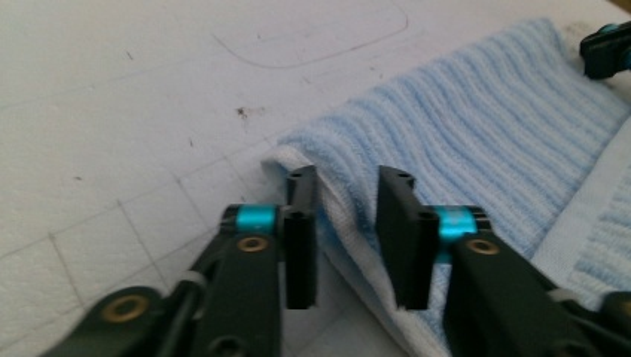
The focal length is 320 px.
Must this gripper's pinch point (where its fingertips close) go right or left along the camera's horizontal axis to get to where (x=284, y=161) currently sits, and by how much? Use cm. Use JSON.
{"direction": "left", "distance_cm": 1.9}

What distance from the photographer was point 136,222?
0.105 metres

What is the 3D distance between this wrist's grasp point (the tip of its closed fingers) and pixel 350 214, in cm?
1.6

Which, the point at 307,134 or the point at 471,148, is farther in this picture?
the point at 471,148

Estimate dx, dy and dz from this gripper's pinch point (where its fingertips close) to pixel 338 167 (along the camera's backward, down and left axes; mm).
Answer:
(11, -11, 2)

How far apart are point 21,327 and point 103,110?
0.257 ft

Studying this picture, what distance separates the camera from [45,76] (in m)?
0.128

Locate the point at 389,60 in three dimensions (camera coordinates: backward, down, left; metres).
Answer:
(-0.196, -0.072, -0.045)

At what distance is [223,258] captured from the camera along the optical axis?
0.064 metres

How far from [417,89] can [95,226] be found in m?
0.152

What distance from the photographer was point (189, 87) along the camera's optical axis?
0.144 metres

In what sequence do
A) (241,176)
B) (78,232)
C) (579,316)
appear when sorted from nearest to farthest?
1. (579,316)
2. (78,232)
3. (241,176)

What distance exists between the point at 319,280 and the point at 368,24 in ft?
0.579

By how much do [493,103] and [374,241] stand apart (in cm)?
13.7

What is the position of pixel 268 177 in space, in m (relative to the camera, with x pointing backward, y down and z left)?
(-0.122, 0.000, 0.018)

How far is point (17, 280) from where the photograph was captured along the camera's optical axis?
8.9 cm

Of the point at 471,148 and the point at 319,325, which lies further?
the point at 471,148

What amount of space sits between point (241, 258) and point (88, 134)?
0.307ft

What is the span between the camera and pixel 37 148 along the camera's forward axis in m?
0.111

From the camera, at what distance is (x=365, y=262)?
0.095 m

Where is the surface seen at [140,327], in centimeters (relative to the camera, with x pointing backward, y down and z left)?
(-5.1, 2.4, 2.8)

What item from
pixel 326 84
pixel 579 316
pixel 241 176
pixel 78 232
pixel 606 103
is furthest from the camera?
pixel 606 103

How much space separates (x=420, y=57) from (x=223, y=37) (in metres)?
0.122

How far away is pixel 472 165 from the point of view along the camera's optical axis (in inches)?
5.99

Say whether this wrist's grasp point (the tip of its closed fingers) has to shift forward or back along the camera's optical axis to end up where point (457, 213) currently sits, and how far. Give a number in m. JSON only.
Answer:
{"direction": "back", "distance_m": 0.035}

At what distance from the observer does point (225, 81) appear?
0.152 metres

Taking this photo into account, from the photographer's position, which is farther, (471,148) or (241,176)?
(471,148)
